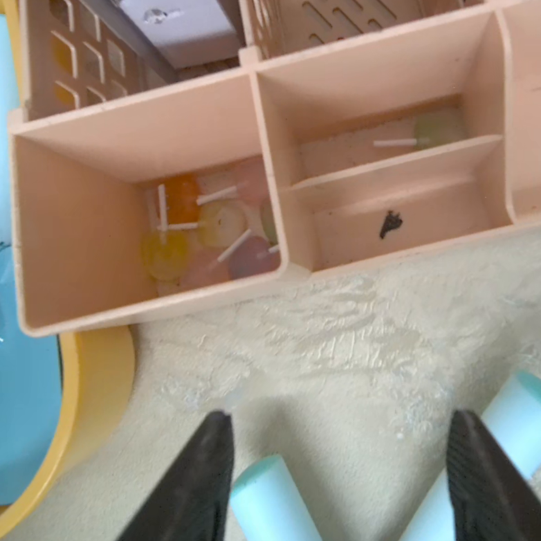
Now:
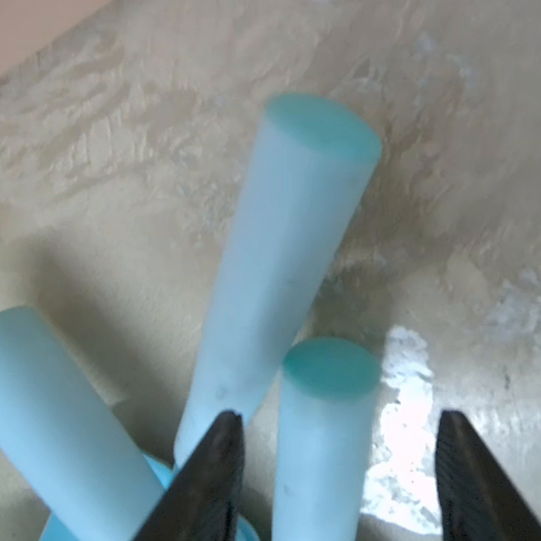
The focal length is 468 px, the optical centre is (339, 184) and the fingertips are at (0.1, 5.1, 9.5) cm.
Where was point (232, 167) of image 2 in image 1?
[434, 388]
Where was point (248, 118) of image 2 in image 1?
[452, 359]
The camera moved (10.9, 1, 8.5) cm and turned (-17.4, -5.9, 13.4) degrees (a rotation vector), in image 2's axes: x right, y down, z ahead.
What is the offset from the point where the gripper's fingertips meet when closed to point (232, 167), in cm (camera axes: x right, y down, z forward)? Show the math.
Match in image 1: (434, 388)
Lens distortion: small
With the camera's turn undone = (434, 388) rotated by (17.4, 5.9, -13.4) degrees = (504, 208)
Shift in x = 504 - 232 = 272 px
Pixels from centre = 504 - 339 = 165 px
Depth = (focal length × move right - pixels from centre × move ahead) / shift = (468 × 10.9 - 165 × 8.5) / 272 = (5101.2 - 1402.5) / 272 = 3698.7 / 272 = 13.6 cm
Right of the camera = (x - centre x) × depth / focal length = (232 - 339) × 13.6 / 468 = -3.1 cm
Down from the camera = (y - centre y) × depth / focal length = (167 - 184) × 13.6 / 468 = -0.5 cm
From the fingertips = (right, down, depth) - fingertips = (-3.1, -0.5, 13.6) - (0.1, 5.1, 9.5) = (-3.2, -5.6, 4.1) cm
Would closing now pinch that exact spot? no
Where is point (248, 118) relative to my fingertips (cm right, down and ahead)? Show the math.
Match in image 1: (452, 359)
Lens distortion: small
With the camera's turn undone = (452, 359) rotated by (17.4, 5.9, -13.4) degrees = (517, 178)
Shift in x = 517 - 248 = 269 px
Pixels from centre = 517 - 339 = 178 px
Depth = (focal length × move right - pixels from centre × move ahead) / shift = (468 × 10.9 - 178 × 8.5) / 269 = (5101.2 - 1513) / 269 = 3588.2 / 269 = 13.3 cm
Right of the camera ≈ -2.6 cm
Down from the camera ≈ -1.7 cm
From the fingertips = (right, down, depth) - fingertips = (-2.6, -1.7, 13.3) - (0.1, 5.1, 9.5) = (-2.7, -6.8, 3.8) cm
Would closing now pinch that exact spot? no
